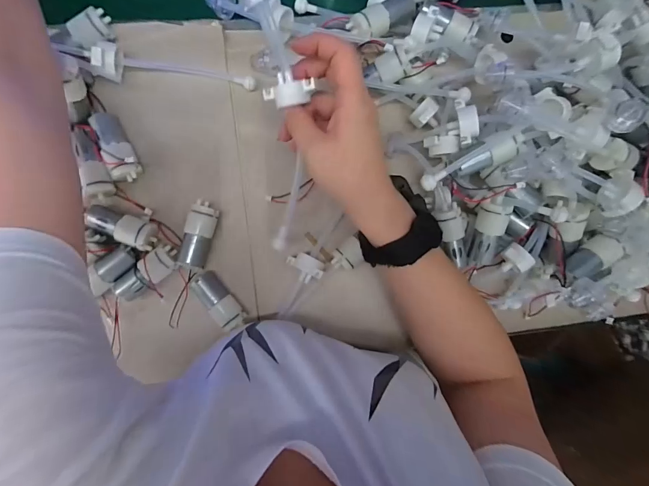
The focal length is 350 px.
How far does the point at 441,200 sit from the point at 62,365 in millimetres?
304

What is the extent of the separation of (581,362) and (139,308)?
48.40 inches

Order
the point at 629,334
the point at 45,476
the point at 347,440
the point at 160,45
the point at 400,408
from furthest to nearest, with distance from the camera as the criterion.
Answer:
the point at 629,334
the point at 160,45
the point at 400,408
the point at 347,440
the point at 45,476

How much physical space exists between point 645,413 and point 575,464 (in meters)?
0.402

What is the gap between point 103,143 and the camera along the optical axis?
317 millimetres

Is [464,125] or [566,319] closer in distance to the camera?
[464,125]

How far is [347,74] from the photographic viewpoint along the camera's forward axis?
0.773 feet

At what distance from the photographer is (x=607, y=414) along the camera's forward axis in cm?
104.1

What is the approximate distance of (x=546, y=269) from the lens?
0.351 meters

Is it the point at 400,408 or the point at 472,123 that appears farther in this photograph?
the point at 472,123

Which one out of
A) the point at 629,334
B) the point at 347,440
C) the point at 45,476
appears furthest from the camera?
the point at 629,334

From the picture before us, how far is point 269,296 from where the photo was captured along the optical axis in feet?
1.175

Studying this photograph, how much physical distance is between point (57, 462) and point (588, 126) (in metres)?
0.403

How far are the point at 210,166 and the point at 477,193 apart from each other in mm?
265

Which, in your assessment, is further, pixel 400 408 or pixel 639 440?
pixel 639 440

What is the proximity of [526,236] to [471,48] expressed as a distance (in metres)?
0.191

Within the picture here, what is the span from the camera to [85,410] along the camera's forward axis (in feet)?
0.531

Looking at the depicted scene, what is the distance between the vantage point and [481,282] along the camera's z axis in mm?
390

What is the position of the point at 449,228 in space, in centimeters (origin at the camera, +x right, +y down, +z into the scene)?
(11.7, -1.4, 33.0)

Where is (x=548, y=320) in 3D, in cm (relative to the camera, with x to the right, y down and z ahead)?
(25.8, 9.0, 40.6)

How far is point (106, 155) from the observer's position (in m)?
0.319

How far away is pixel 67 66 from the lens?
0.923ft

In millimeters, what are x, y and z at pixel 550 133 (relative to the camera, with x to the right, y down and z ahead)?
(195, -94, 304)
